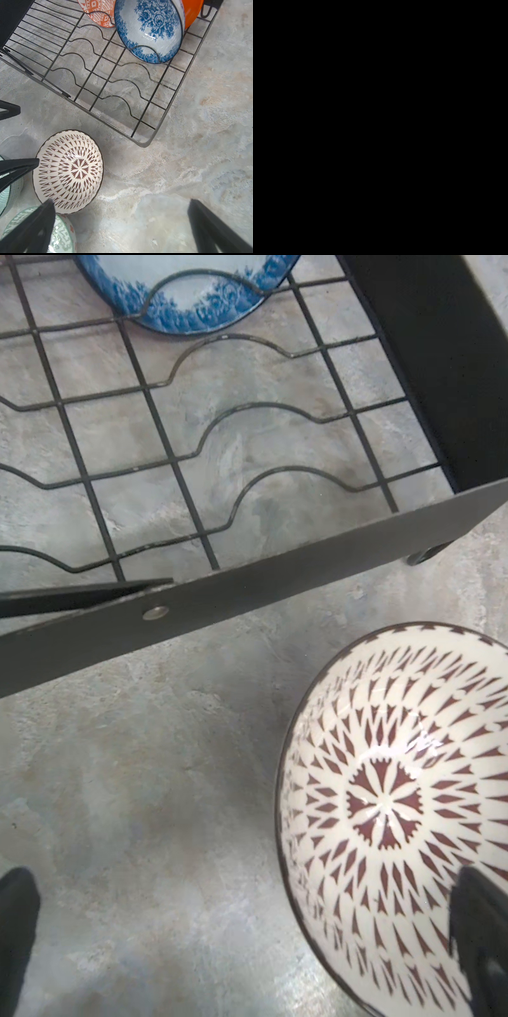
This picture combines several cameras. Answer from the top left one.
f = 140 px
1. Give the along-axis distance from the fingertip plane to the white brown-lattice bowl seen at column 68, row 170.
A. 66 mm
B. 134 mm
B.
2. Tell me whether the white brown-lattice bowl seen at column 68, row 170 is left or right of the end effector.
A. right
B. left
B.
